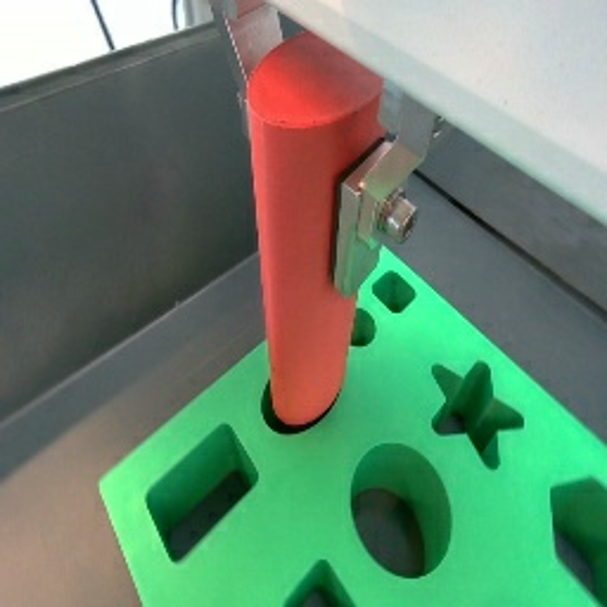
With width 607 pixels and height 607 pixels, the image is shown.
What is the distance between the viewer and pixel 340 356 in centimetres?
18.1

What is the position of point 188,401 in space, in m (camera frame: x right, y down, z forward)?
(-0.081, 0.055, 0.275)

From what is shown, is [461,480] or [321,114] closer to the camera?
[321,114]

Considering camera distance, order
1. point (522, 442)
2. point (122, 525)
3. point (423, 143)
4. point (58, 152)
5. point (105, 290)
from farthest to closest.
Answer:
1. point (105, 290)
2. point (58, 152)
3. point (522, 442)
4. point (122, 525)
5. point (423, 143)

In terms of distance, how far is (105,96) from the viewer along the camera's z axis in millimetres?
247

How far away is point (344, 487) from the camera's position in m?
0.196

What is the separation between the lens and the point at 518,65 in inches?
2.51

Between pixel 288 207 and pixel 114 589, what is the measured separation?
0.665 feet

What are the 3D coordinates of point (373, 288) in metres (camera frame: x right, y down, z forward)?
(0.057, -0.009, 0.275)

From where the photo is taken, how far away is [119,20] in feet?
1.718

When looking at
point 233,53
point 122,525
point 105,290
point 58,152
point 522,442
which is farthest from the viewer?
point 105,290

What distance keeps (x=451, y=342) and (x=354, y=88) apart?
17.8 cm

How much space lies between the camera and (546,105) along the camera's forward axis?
0.208ft

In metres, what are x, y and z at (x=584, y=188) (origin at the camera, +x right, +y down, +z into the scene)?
(0.051, -0.015, 0.064)

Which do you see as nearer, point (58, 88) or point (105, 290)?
point (58, 88)

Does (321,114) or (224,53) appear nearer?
(321,114)

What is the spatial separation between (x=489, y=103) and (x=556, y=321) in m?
0.322

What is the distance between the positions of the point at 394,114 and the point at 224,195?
0.779 ft

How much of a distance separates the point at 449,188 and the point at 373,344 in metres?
0.231

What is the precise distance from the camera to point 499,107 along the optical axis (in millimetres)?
69

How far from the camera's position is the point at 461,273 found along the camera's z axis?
1.155ft

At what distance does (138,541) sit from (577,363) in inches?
13.19

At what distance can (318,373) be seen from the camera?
17.6cm
